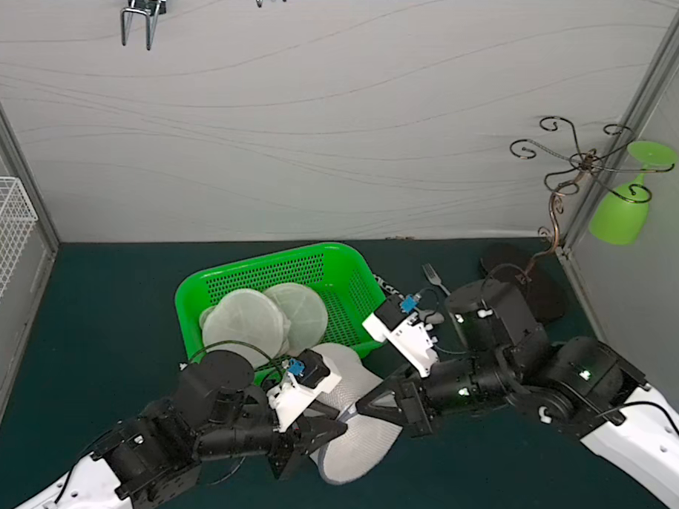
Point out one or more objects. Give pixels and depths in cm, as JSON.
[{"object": "green plastic wine glass", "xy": [621, 215], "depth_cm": 96.5}, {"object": "metal cup holder stand", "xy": [590, 161], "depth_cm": 91.7}]
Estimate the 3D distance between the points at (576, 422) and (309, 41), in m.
0.737
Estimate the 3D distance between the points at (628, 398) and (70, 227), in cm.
113.7
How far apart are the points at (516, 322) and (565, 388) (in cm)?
7.5
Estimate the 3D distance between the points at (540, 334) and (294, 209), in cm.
74.5
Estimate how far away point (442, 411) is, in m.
0.577
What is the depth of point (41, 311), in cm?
112.0
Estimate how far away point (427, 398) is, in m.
0.580
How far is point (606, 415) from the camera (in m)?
0.451
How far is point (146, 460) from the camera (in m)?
0.515
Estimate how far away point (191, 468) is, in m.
0.533
